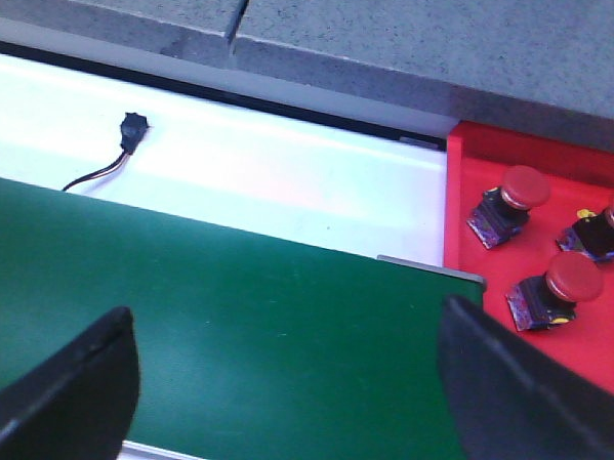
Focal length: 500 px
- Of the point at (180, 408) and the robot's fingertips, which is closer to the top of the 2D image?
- the robot's fingertips
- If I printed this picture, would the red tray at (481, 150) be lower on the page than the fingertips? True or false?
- false
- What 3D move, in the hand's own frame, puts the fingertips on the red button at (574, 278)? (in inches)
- right by 7.9 in, then down by 4.0 in, then forward by 8.3 in
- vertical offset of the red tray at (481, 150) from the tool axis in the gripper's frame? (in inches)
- down by 2.1 in
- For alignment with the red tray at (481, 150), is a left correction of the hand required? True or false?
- false
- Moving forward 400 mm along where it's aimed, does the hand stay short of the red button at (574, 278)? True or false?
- false
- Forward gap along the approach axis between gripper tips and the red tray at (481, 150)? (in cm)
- 37.3 cm
